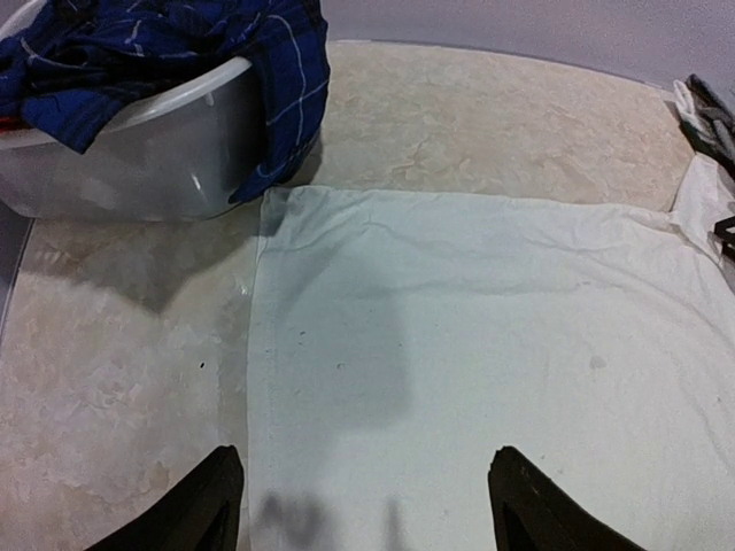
Moving the white cloth located at <432, 332> over to the garment located at <90, 56> requires a horizontal shift in the frame to the left.
The garment located at <90, 56> is the target; the vertical direction the white cloth located at <432, 332> needs to travel in the image is up.
Pushing the white cloth located at <432, 332> to the garment located at <90, 56> moves it, in depth from the camera, closer
